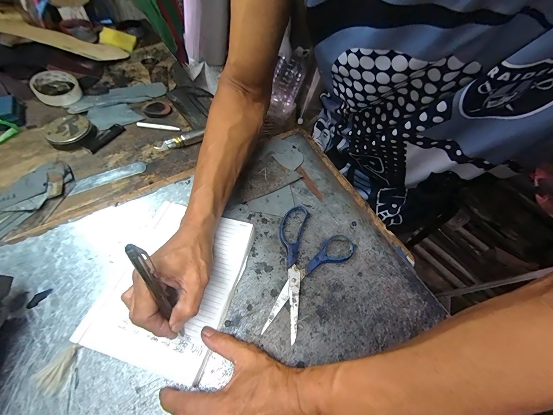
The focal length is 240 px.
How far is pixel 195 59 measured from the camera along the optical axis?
5.618 ft

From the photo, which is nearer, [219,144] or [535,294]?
[535,294]

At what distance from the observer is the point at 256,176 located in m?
0.412

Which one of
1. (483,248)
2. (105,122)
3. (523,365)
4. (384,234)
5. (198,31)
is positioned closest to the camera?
(523,365)

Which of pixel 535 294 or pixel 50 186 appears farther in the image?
pixel 50 186

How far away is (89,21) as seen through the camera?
2.345 feet

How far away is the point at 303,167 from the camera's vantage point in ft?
1.400

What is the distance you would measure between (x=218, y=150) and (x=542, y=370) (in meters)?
0.345

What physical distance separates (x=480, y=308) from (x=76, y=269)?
0.439 m

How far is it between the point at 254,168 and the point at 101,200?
26.2cm

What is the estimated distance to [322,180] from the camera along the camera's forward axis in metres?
0.414

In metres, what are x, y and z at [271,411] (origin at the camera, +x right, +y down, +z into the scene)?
(-0.004, 0.187, 0.224)

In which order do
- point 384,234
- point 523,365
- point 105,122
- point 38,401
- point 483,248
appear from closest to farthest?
point 523,365
point 38,401
point 384,234
point 105,122
point 483,248

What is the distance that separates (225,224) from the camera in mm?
357

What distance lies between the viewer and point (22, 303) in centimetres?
29.9

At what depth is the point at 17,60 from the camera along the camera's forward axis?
1.842ft

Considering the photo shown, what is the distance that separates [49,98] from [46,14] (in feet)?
1.116

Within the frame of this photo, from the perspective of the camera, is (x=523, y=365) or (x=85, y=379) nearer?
(x=523, y=365)

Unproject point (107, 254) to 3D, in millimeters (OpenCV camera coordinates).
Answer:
(-232, 64, 335)

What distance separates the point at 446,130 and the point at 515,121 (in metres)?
0.053

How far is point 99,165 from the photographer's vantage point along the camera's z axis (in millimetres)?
447

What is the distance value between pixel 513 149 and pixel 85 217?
0.533m

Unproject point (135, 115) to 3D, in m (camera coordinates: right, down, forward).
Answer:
(-0.298, -0.195, 0.517)
